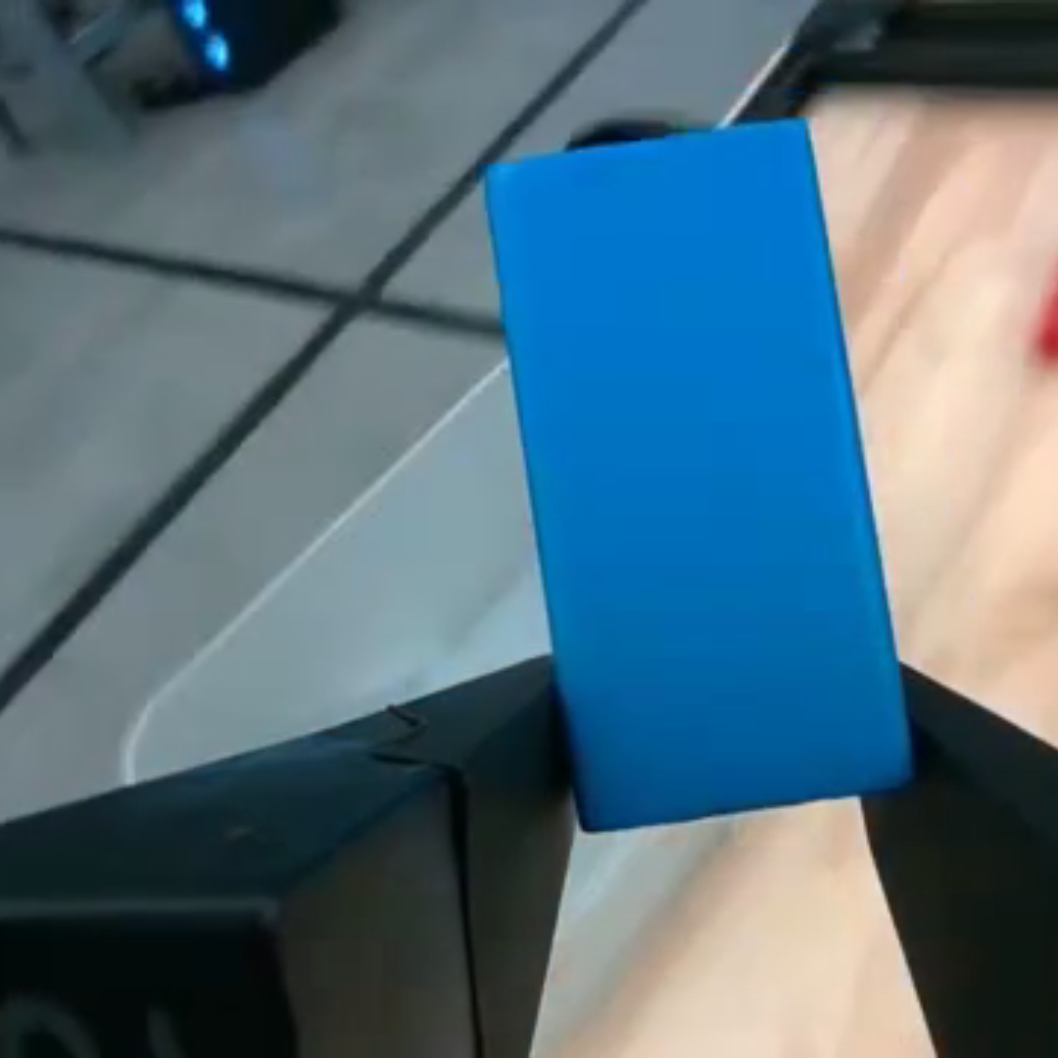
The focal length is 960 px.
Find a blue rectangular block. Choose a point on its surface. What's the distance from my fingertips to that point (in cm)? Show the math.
Where the fingertips would meet: at (714, 705), depth: about 11.0 cm
Blue rectangular block: at (724, 650), depth: about 8.3 cm
Ahead = object depth - fingertip depth = 8.3 - 11.0 = -2.7 cm
Right of the fingertips: about -0.2 cm
Down from the fingertips: about -0.9 cm
Straight-line distance = sqrt(ahead^2 + right^2 + down^2) = sqrt((-2.7)^2 + (-0.2)^2 + (-0.9)^2) = 2.9 cm
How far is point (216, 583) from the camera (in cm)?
162.4
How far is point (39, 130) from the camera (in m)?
3.13
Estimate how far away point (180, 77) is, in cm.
294.5
